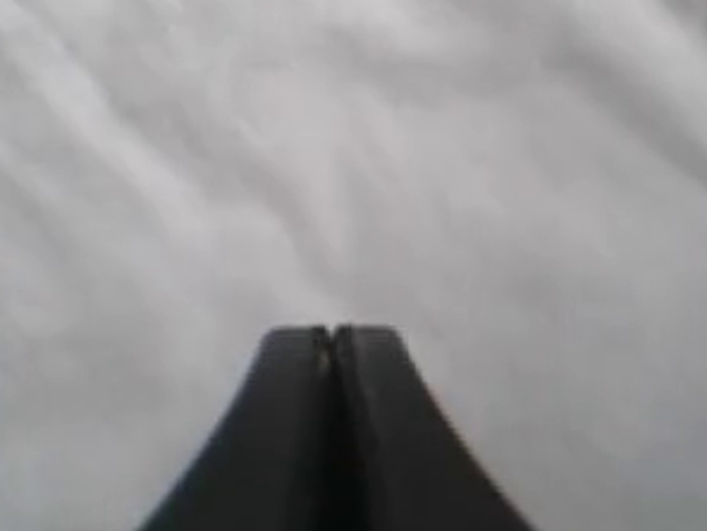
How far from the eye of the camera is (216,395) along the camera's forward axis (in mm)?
148

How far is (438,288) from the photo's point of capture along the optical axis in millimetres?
153

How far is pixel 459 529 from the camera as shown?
3.27 inches

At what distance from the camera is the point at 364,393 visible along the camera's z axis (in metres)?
0.102

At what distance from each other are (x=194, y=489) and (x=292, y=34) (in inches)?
3.11

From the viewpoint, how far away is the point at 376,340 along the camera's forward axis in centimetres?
11.5

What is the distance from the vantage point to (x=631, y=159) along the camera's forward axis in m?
0.159

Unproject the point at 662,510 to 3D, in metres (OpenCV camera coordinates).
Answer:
(0.039, 0.030, 0.157)

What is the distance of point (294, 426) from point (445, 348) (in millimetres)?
59

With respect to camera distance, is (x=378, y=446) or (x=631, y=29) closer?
(x=378, y=446)

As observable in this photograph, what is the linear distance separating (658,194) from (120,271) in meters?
0.072

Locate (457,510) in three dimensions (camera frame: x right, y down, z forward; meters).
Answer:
(0.007, 0.017, 0.086)

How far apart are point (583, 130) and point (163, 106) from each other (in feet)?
0.185

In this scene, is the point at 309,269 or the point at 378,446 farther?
the point at 309,269

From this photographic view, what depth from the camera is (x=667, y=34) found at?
16.1 centimetres

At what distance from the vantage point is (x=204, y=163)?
149 millimetres

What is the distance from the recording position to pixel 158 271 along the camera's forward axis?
0.147 m

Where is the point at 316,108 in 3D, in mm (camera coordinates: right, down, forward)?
(-5, -20, 152)

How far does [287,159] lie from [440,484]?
70 mm

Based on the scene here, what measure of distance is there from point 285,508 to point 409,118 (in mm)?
78
